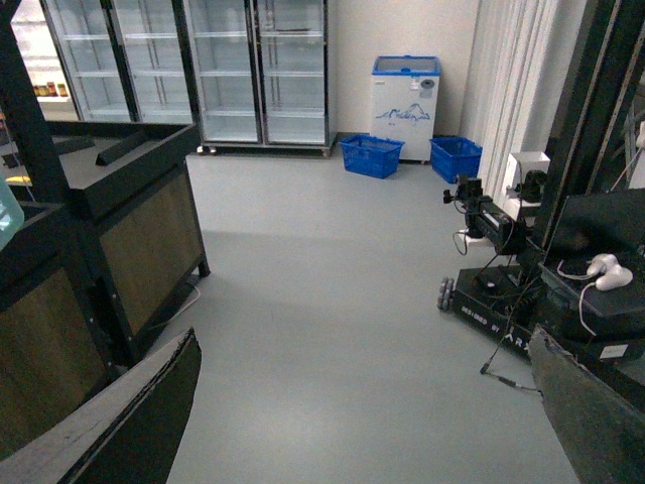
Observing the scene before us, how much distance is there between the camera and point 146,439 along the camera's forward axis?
7.6cm

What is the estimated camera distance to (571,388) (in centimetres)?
8.2

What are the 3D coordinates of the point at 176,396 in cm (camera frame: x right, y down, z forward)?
(-3.2, 3.3, 8.7)

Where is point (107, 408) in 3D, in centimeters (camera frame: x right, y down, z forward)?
(-3.8, 2.9, 7.1)

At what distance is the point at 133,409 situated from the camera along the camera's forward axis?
0.235ft

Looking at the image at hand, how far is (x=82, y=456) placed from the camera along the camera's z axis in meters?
0.061

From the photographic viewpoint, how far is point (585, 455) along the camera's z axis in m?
0.079

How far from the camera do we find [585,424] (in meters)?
0.079

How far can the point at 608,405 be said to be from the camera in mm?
74

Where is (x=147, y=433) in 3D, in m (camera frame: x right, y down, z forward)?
(-0.034, 0.036, 0.076)

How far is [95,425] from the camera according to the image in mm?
68

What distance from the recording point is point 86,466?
0.199 ft
